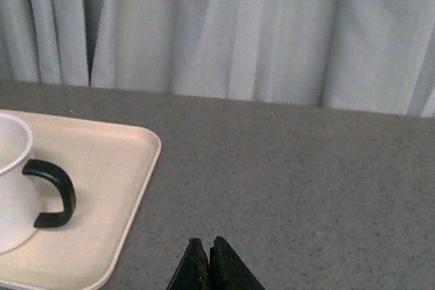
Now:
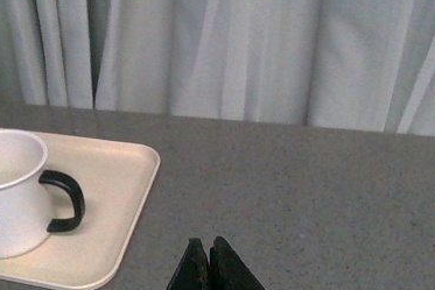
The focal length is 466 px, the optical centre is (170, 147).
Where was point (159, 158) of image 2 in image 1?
[160, 143]
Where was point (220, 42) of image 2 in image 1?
[229, 14]
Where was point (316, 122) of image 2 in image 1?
[333, 103]
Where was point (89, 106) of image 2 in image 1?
[84, 83]
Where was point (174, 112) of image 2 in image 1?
[177, 90]
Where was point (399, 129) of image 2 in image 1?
[424, 112]
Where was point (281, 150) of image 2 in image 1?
[294, 135]
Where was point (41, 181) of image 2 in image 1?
[25, 172]
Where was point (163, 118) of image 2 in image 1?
[165, 97]
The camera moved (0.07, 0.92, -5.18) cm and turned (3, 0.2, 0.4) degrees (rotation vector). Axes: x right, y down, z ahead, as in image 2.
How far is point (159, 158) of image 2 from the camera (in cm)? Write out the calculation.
Same point in image 1: (160, 143)
Lens distortion: small
With the camera's turn undone = (160, 143) rotated by (-3, -0.2, -0.4) degrees = (158, 167)
Disparity in y = 167 − 158 = 9 px, too small to triangulate
Depth ≈ 55.4 cm
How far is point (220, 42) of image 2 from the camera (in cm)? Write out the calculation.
Same point in image 1: (229, 14)
Lens distortion: small
With the camera's turn undone = (229, 14) rotated by (-3, -0.2, -0.4) degrees = (226, 40)
Disparity in x = 226 − 220 = 6 px, too small to triangulate
Depth ≈ 57.7 cm
